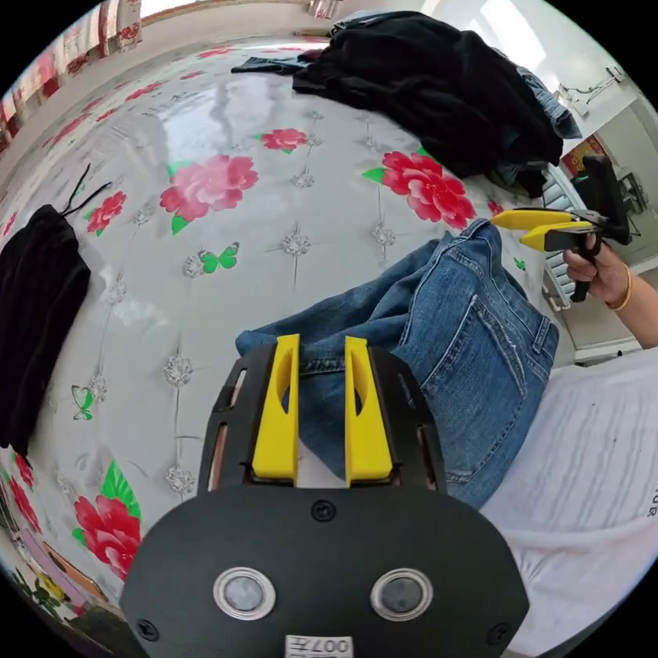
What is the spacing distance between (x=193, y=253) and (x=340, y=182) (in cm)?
26.8

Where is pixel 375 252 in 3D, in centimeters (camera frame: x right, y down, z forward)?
(6.9, -11.4, 31.7)

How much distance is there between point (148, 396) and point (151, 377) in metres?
0.025

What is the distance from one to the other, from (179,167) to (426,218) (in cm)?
46.9

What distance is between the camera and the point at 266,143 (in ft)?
1.110

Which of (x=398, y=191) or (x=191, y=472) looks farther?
(x=398, y=191)

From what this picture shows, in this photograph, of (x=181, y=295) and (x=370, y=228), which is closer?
(x=181, y=295)

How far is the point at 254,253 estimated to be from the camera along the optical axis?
279mm

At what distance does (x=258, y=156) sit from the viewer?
1.067 ft

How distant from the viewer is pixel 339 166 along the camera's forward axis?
1.152 ft

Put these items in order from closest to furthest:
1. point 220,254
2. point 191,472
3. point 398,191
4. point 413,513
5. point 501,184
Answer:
1. point 413,513
2. point 191,472
3. point 220,254
4. point 398,191
5. point 501,184

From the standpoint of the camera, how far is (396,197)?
1.169 feet

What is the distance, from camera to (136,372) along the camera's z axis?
21.1cm

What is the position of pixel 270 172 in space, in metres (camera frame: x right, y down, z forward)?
(-0.099, -0.267, 0.319)

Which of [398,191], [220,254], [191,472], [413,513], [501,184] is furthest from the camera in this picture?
[501,184]

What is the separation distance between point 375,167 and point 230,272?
346 millimetres

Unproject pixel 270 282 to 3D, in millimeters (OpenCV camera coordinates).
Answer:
(-74, -60, 274)

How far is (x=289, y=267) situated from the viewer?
28.4 centimetres

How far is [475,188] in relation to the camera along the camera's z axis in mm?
435

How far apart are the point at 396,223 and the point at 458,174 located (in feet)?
1.011

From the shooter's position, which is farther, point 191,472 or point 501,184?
point 501,184

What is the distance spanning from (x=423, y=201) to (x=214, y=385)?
46.6 centimetres

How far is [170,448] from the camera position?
0.200 meters
